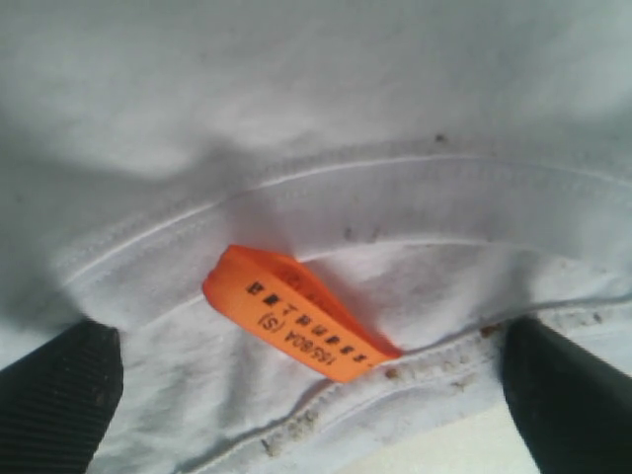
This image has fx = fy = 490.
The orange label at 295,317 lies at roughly 4.1 in from the camera.
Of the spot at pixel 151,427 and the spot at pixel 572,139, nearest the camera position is the spot at pixel 572,139.
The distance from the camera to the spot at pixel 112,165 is 3.4 in.
